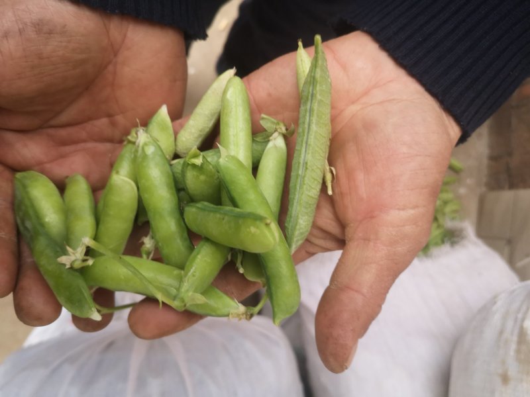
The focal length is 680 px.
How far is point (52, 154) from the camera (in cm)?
34.1
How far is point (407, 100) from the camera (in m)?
0.304
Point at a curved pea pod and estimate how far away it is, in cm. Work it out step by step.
Location: (309, 150)
Edges: (293, 251), (319, 37)
Size in the image = sqrt((319 - 293)**2 + (251 - 37)**2) = 216 px
Actual size ~ 9.0 cm
Distance from the camera = focal length * actual size / size in the image = 680 * 9.0 / 216 = 28.3 cm
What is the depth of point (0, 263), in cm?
28.4
